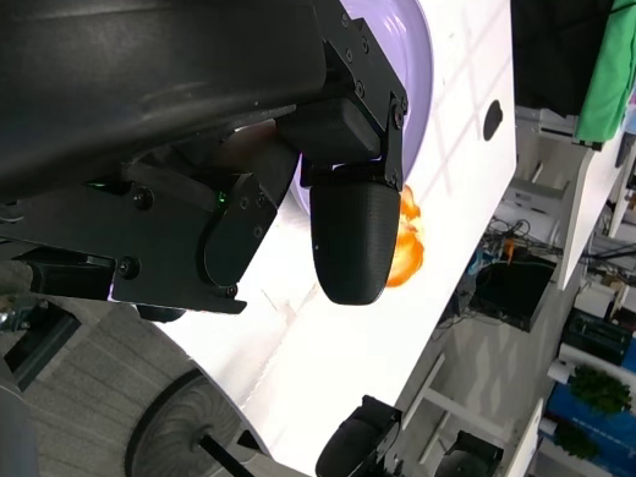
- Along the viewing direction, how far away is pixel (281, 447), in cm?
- About 50.2cm from the camera.
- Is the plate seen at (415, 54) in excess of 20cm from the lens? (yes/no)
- Yes.
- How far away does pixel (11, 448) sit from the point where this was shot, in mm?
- That's 366mm.
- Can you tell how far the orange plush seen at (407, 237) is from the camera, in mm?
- Around 485mm.
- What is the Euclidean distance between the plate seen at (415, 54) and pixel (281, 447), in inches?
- Estimated: 15.9in.
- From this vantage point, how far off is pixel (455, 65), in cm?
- Around 53.7cm.
